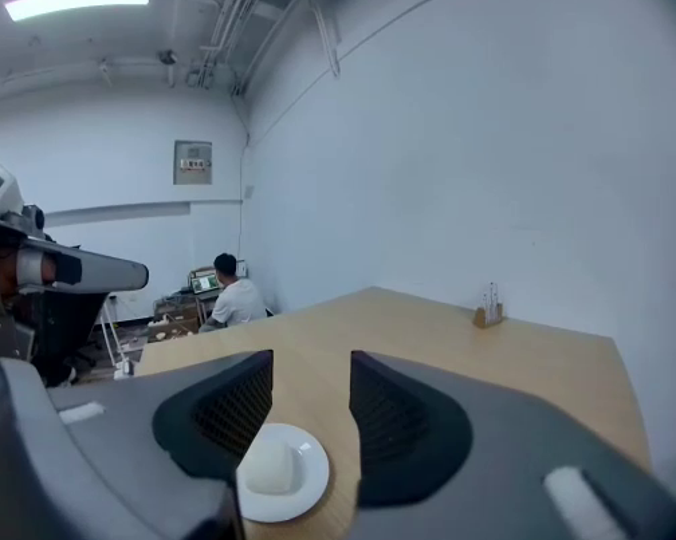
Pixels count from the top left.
what depth is the spot at pixel (x=317, y=420) at
0.29m
what depth is the spot at pixel (x=200, y=115) at
1.58m
what depth is the spot at pixel (x=189, y=109) at
1.48m
what depth is the spot at pixel (x=189, y=233) at
1.88m
what depth is the spot at pixel (x=303, y=138) at
1.23m
